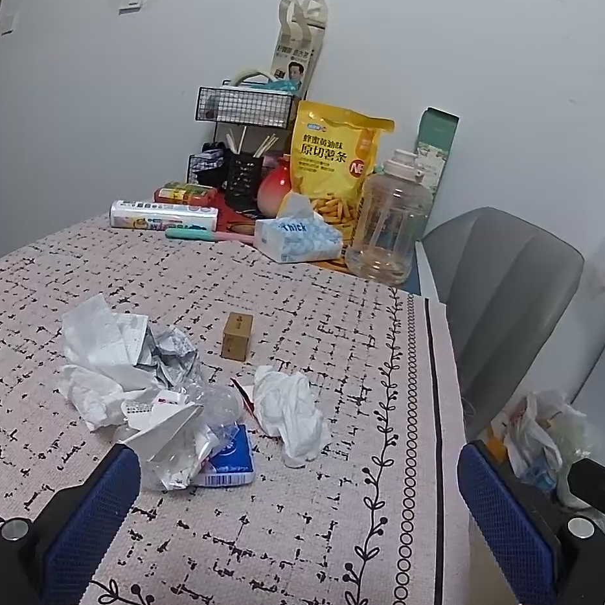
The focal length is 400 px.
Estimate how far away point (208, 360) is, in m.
0.401
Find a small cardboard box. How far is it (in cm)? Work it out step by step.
Location: (238, 327)
Edge pixels: (233, 359), (240, 312)
Size in pixels = sqrt((240 - 233)**2 + (359 - 312)**2) = 48 px
Real size ~ 5.1 cm
Depth = focal length * real size / size in pixels = 400 * 5.1 / 48 = 42.5 cm
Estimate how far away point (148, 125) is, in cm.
109.8
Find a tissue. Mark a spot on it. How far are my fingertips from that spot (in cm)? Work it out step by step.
Where the fingertips would meet: pixel (295, 438), depth ~ 13.1 cm
Tissue: pixel (284, 400), depth ~ 31.7 cm
Forward = object depth - fingertip depth = 31.7 - 13.1 = 18.6 cm
Right of the fingertips ~ -0.9 cm
Down from the fingertips ~ 1.8 cm
Distance = sqrt(forward**2 + right**2 + down**2) = sqrt(18.6**2 + (-0.9)**2 + 1.8**2) = 18.7 cm
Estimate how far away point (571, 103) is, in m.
0.766
